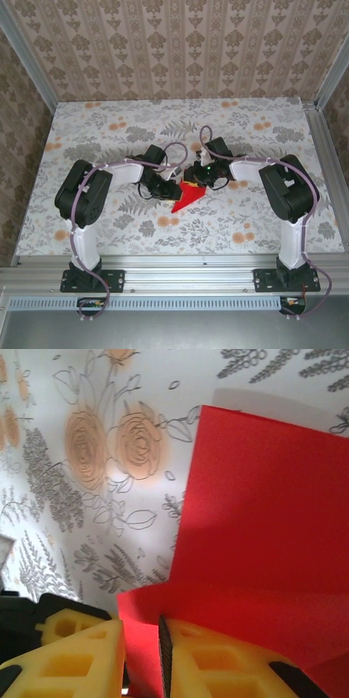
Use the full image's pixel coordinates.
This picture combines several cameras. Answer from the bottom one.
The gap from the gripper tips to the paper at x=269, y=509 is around 2.2 in.
